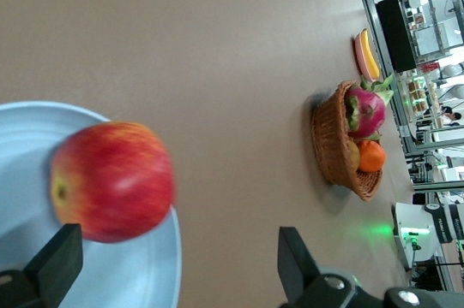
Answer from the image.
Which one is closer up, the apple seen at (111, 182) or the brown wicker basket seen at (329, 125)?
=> The apple
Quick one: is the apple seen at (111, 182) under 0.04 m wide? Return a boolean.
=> False
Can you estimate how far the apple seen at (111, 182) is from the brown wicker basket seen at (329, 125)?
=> About 51.0 cm
